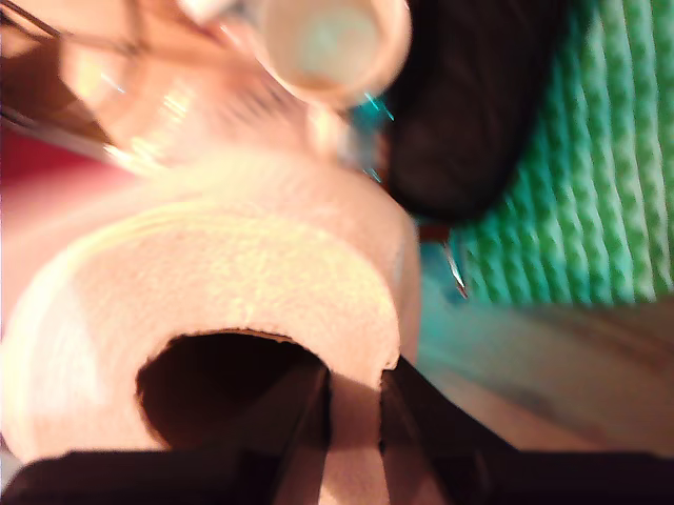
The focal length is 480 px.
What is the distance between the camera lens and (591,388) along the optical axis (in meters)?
0.34

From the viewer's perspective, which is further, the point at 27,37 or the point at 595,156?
the point at 27,37

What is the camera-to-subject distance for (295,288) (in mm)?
105

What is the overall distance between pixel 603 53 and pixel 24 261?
1.419 ft

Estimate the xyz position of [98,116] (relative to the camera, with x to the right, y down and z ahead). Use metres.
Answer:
(-0.183, -0.103, 0.356)

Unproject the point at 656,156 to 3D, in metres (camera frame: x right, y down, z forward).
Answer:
(0.190, -0.060, 0.291)

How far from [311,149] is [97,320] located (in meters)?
0.26

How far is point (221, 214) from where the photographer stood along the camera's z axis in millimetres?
102

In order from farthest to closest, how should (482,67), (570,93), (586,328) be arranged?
(586,328)
(570,93)
(482,67)

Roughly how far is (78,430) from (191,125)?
0.28m

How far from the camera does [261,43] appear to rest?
25.8 centimetres

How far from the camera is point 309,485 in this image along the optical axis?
99 millimetres

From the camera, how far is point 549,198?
322mm

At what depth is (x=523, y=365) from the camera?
0.35 meters

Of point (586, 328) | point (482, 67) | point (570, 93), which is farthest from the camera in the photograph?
point (586, 328)

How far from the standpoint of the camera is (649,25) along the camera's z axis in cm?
27.1

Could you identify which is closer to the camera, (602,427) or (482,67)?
(482,67)

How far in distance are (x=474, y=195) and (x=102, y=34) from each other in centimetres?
29.1

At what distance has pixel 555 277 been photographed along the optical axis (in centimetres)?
31.8

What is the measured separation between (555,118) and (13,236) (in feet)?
1.33

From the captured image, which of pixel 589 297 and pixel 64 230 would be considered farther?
pixel 64 230

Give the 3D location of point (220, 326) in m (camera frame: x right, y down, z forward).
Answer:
(-0.028, 0.016, 0.110)

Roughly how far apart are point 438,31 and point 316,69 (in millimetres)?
75
